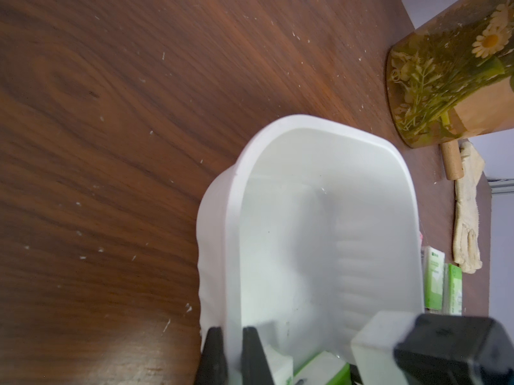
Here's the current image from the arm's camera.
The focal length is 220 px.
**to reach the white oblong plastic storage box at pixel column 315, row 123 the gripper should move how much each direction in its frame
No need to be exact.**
The white oblong plastic storage box at pixel column 315, row 123 is 2 in to the right, 3 in up and 2 in forward.

